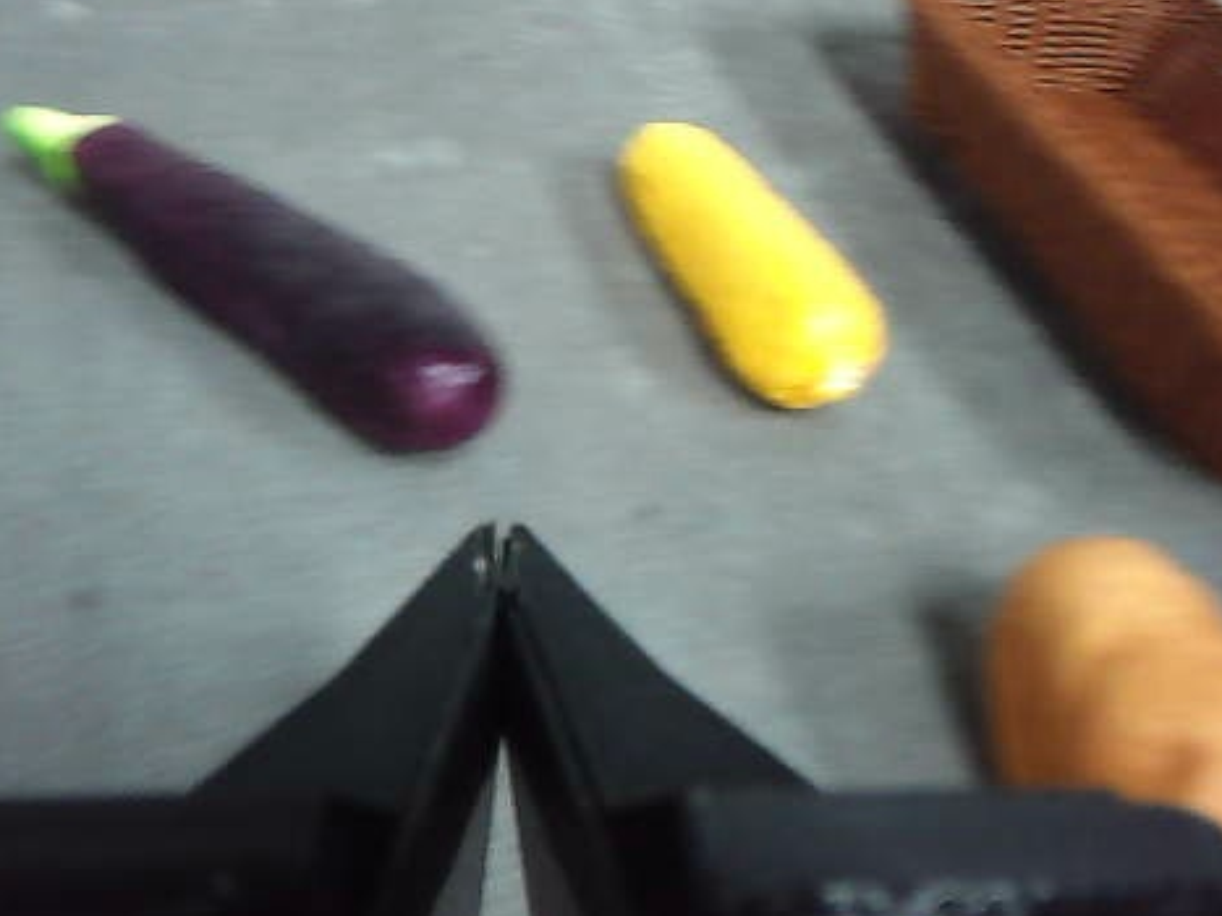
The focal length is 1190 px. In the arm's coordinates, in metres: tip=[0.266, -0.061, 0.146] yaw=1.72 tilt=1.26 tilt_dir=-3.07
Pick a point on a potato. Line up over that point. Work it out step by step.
Potato: at (1150, 705)
Spot straight below the gripper: below the image
Offset right in the image ≈ 0.157 m
Offset up in the image ≈ 0.055 m
Image right, in the arm's axes = (cos(yaw), sin(yaw)) = (cos(1.72), sin(1.72)) = (-0.149, 0.989)
Image up, in the arm's axes = (-sin(yaw), cos(yaw)) = (-0.989, -0.149)
Move = offset right · image right + offset up · image up = 0.157 · (-0.149, 0.989) + 0.055 · (-0.989, -0.149) = (-0.078, 0.147) m
Target = tip + move = (0.266, -0.061) + (-0.078, 0.147) = (0.188, 0.086) m
Length of the move = √((-0.078)² + 0.147²) = 0.166 m
Lined up before moving (within 0.02 m)? 0.166 ≥ 0.02, so no
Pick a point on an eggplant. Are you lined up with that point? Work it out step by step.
Eggplant: at (283, 283)
Spot straight below the gripper: below the image
Offset right in the image ≈ -0.035 m
Offset up in the image ≈ 0.169 m
Image right, in the arm's axes = (cos(yaw), sin(yaw)) = (cos(1.72), sin(1.72)) = (-0.149, 0.989)
Image up, in the arm's axes = (-sin(yaw), cos(yaw)) = (-0.989, -0.149)
Move = offset right · image right + offset up · image up = -0.035 · (-0.149, 0.989) + 0.169 · (-0.989, -0.149) = (-0.162, -0.060) m
Target = tip + move = (0.266, -0.061) + (-0.162, -0.060) = (0.104, -0.121) m
Length of the move = √((-0.162)² + (-0.060)²) = 0.173 m
Lined up (within 0.02 m)? 0.173 ≥ 0.02, so no
